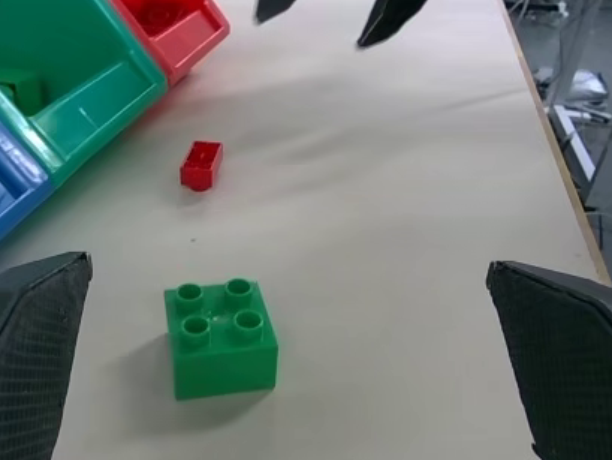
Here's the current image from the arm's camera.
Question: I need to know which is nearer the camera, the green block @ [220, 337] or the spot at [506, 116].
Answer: The green block @ [220, 337]

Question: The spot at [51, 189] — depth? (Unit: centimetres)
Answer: Roughly 22.0 centimetres

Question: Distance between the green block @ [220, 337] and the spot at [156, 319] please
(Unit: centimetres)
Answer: Roughly 4.2 centimetres

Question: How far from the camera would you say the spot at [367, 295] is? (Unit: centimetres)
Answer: Roughly 22.7 centimetres

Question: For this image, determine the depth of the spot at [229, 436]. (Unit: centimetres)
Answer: Roughly 17.3 centimetres

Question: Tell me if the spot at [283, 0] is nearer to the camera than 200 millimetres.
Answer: Nope

